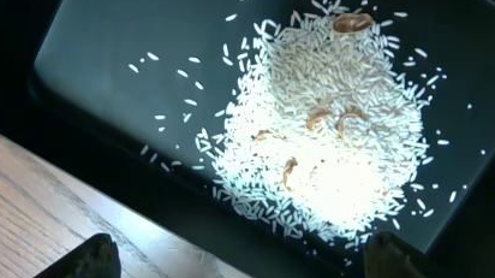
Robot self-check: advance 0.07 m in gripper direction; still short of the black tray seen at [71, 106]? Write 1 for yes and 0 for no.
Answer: 1
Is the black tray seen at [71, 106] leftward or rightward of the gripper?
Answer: left
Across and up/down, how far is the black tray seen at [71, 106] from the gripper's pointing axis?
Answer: 0.096 m left, 0.022 m down
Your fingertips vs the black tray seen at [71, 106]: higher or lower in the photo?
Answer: lower
